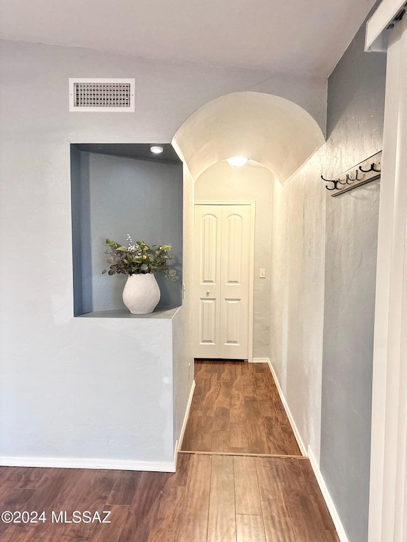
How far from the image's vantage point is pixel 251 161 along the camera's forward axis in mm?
4176

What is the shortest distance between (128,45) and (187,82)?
1.17 feet

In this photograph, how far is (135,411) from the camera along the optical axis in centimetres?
219

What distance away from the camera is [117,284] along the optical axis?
8.17 feet

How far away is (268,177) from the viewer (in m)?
4.35

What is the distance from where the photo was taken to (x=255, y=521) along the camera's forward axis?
178cm

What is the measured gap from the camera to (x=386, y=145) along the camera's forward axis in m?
1.17

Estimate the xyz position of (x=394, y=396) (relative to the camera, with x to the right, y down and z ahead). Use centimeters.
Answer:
(60, 40, 114)

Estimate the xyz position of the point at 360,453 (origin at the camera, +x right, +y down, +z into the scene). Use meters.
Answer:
(0.64, 0.75, 1.47)

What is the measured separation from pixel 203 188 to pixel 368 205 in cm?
308

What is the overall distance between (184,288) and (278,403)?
4.86 feet

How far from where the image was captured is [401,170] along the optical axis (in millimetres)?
1096

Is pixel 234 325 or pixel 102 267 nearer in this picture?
pixel 102 267

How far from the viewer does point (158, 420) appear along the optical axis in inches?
85.8

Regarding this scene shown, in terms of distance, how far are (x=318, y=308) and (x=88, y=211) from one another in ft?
5.29

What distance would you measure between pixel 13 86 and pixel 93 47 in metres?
0.53

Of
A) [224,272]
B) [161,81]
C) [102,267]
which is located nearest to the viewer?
[161,81]

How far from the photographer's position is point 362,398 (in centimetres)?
146

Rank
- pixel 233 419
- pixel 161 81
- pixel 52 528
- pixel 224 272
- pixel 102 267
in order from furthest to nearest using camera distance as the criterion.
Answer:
pixel 224 272 > pixel 233 419 > pixel 102 267 > pixel 161 81 > pixel 52 528

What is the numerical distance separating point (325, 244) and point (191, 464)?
1.58 m

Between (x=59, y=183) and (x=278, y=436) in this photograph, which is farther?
(x=278, y=436)

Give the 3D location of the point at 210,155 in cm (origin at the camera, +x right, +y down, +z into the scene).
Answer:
(6, -98, 307)
